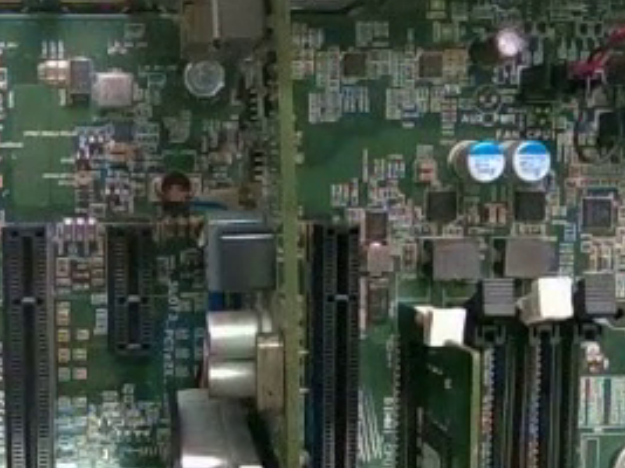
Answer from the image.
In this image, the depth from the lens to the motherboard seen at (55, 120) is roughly 180 millimeters.
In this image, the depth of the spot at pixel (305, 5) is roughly 182 millimeters.
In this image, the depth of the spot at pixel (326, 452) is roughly 191 millimeters.
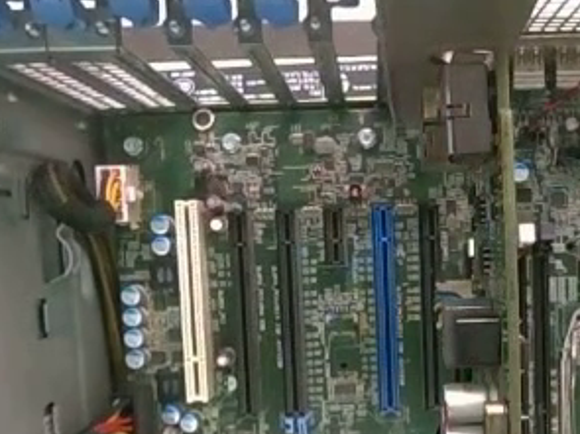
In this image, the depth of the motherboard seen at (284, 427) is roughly 338 millimeters.
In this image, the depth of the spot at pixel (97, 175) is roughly 327 millimeters.
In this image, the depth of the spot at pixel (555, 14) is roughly 275 millimeters.
